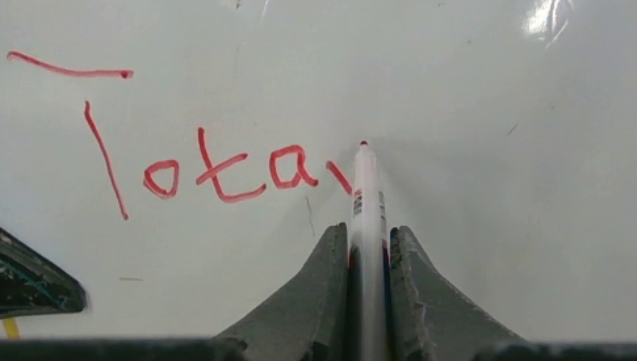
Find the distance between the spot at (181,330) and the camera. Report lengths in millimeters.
277 mm.
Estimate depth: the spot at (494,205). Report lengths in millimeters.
218 mm.
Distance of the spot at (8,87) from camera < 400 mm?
Yes.
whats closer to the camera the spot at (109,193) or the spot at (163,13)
The spot at (163,13).
